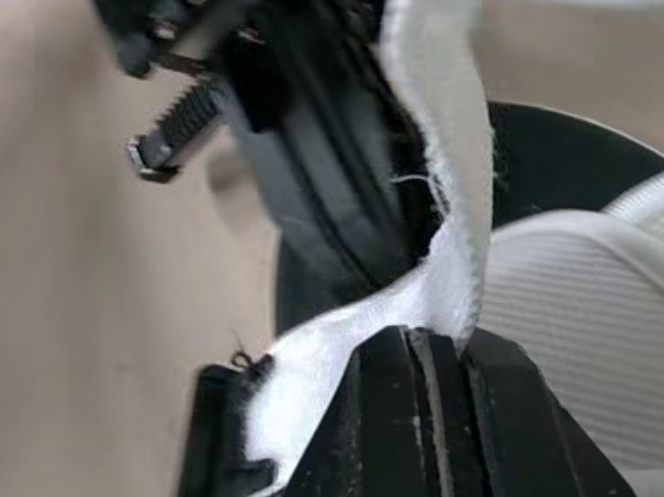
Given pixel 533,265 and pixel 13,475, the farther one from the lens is pixel 13,475.
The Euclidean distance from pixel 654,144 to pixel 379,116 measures 2.6 inches.
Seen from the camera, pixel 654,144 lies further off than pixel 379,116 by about 0.8 inches.
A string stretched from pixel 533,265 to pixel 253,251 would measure 3.7 inches.
